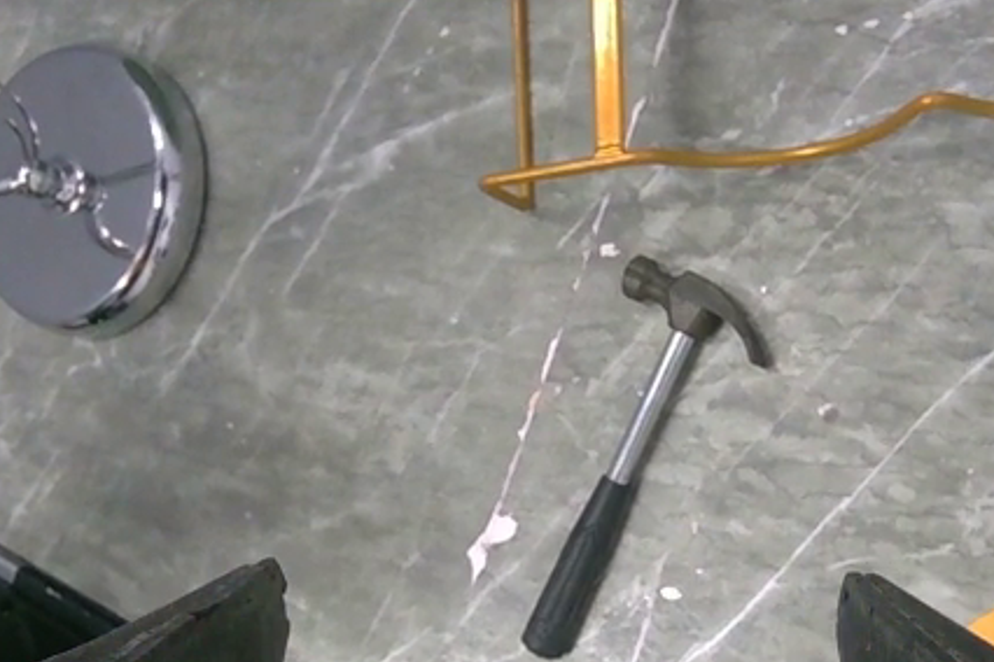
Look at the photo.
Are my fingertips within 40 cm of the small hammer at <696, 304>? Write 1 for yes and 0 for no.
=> 1
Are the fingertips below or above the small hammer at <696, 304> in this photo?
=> below
